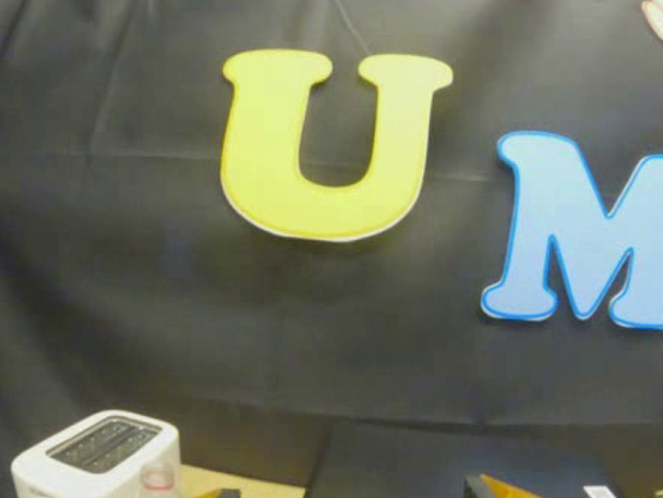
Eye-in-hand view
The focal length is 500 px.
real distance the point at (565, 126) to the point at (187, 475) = 882 millimeters
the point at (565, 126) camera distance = 665 millimeters
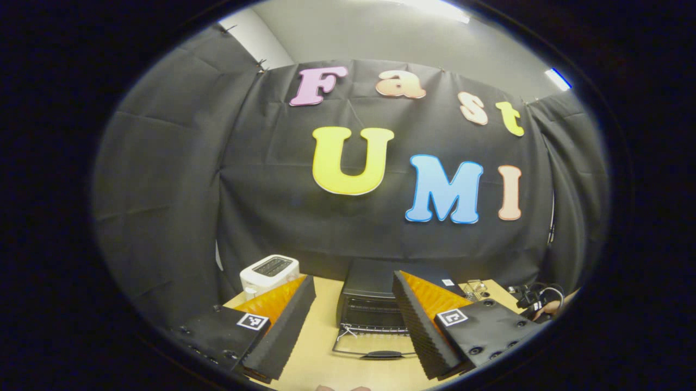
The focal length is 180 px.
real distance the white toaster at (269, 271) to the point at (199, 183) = 557 millimeters
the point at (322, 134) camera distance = 732 millimeters
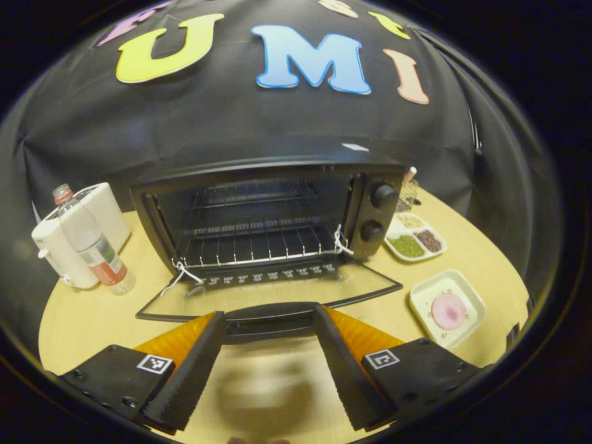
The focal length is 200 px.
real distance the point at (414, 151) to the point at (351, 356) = 767 millimeters
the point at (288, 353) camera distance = 193 millimeters
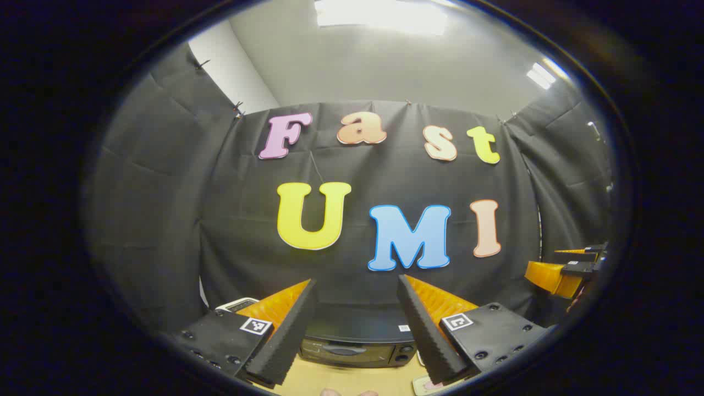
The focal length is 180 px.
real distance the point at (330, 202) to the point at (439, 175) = 519 millimeters
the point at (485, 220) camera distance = 657 millimeters
